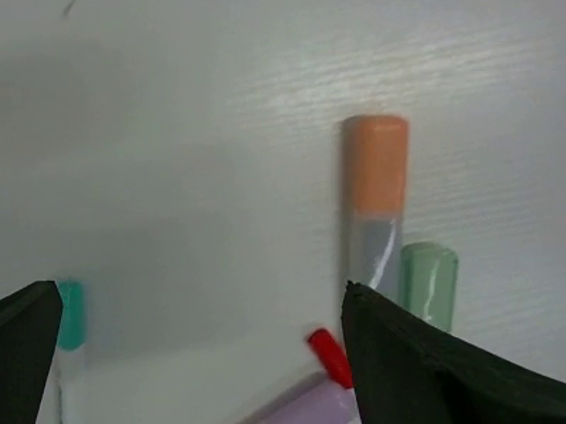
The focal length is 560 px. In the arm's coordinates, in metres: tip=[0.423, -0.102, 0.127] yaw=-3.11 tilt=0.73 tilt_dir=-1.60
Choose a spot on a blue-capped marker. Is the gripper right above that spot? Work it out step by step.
Blue-capped marker: at (71, 329)
Spot straight below the gripper: (192, 229)
Error right in the picture: about -0.057 m
Error up in the picture: about -0.046 m
Picture right, in the arm's axes = (cos(yaw), sin(yaw)) = (cos(-3.11), sin(-3.11)) = (-1.000, -0.032)
Picture up, in the arm's axes = (-sin(yaw), cos(yaw)) = (0.032, -1.000)
Move = error right * picture right + error up * picture up = -0.057 * (-1.000, -0.032) + (-0.046) * (0.032, -1.000) = (0.056, 0.048) m
Goal = tip + move = (0.423, -0.102) + (0.056, 0.048) = (0.479, -0.054) m
Length of the move = sqrt(0.056^2 + 0.048^2) = 0.074 m
Lined up (within 0.02 m)? 0.074 >= 0.02, so no
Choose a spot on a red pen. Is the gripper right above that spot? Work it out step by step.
Red pen: at (324, 345)
Spot straight below the gripper: (192, 229)
Error right in the picture: about 0.064 m
Error up in the picture: about -0.059 m
Picture right, in the arm's axes = (cos(yaw), sin(yaw)) = (cos(-3.11), sin(-3.11)) = (-1.000, -0.032)
Picture up, in the arm's axes = (-sin(yaw), cos(yaw)) = (0.032, -1.000)
Move = error right * picture right + error up * picture up = 0.064 * (-1.000, -0.032) + (-0.059) * (0.032, -1.000) = (-0.066, 0.057) m
Goal = tip + move = (0.423, -0.102) + (-0.066, 0.057) = (0.357, -0.045) m
Length of the move = sqrt((-0.066)^2 + 0.057^2) = 0.087 m
Lined up (within 0.02 m)? 0.087 >= 0.02, so no
